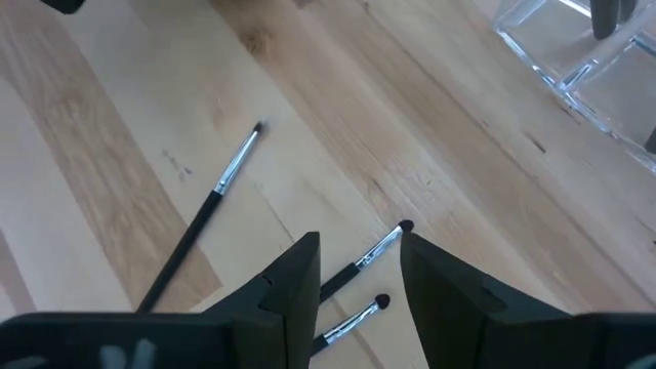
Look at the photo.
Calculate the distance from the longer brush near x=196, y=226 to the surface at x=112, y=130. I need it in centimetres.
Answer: 8.3 centimetres
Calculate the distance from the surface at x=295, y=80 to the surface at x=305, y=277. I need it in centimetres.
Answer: 15.0 centimetres
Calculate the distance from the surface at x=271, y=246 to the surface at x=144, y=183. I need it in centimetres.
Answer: 8.3 centimetres
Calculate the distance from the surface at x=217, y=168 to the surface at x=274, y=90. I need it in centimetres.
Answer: 5.7 centimetres
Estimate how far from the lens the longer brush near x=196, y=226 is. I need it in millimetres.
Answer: 180 millimetres
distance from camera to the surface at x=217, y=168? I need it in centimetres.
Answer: 18.9 centimetres
